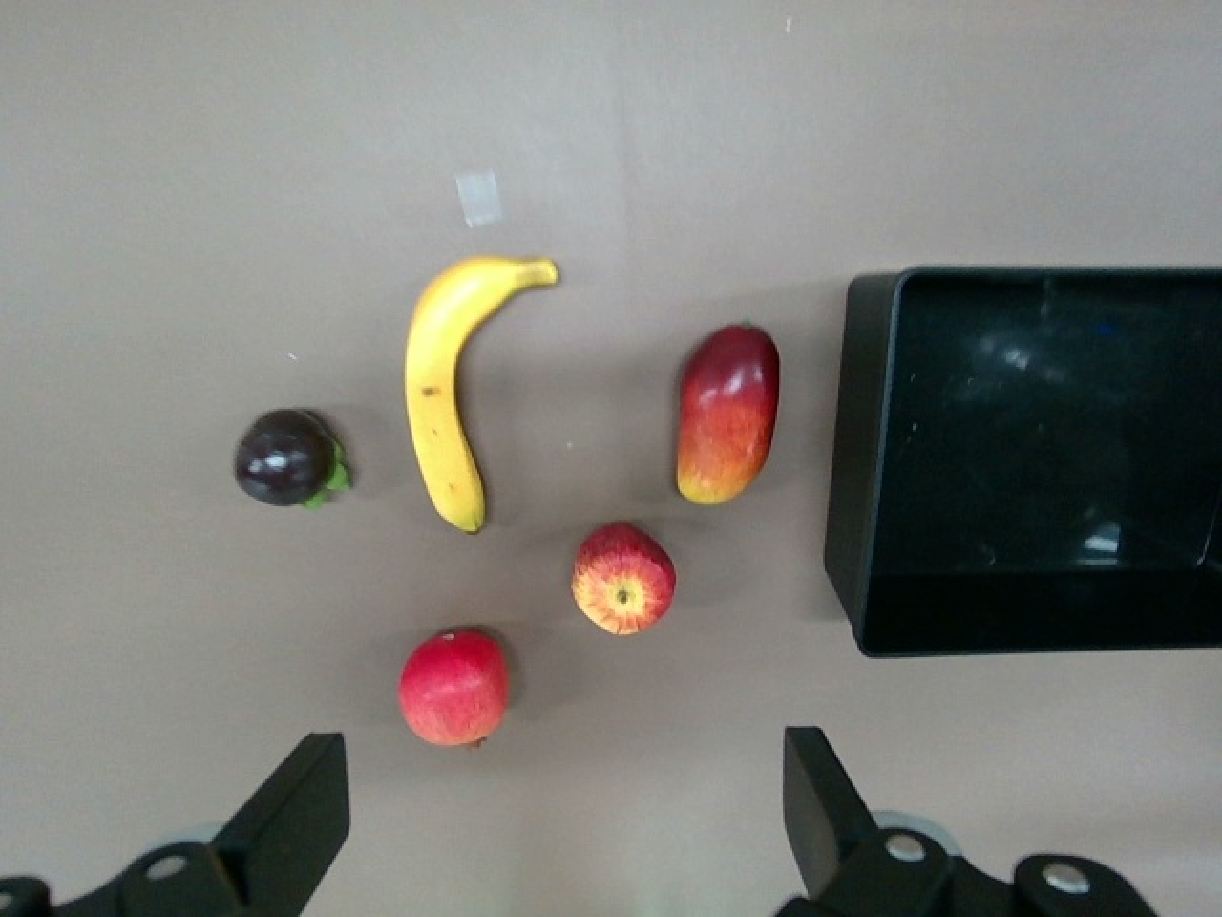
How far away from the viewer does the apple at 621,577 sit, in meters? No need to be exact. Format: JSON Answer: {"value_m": 0.48}
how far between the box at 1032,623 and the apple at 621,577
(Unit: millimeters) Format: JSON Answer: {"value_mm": 278}
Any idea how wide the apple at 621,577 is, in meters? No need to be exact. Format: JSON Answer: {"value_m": 0.07}
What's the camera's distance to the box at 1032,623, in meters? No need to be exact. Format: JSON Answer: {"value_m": 0.49}
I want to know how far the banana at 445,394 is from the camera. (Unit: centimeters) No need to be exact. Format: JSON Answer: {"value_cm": 47}
